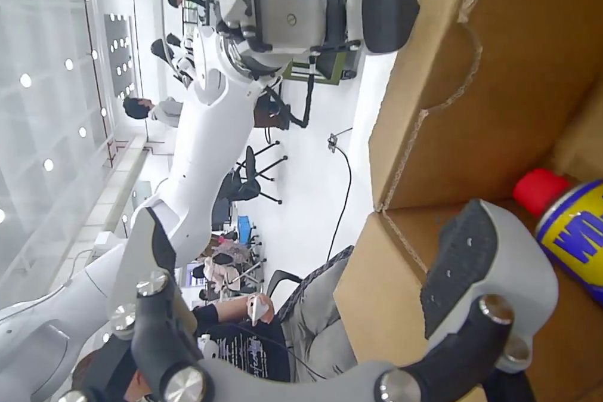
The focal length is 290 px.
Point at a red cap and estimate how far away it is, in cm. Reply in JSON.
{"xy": [540, 186], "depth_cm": 21.1}
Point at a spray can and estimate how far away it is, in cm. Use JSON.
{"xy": [598, 235], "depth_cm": 15.9}
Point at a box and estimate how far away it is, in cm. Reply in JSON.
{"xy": [553, 45], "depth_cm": 18.1}
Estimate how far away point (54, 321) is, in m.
0.41
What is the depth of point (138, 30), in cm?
547.2
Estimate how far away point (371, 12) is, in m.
0.21
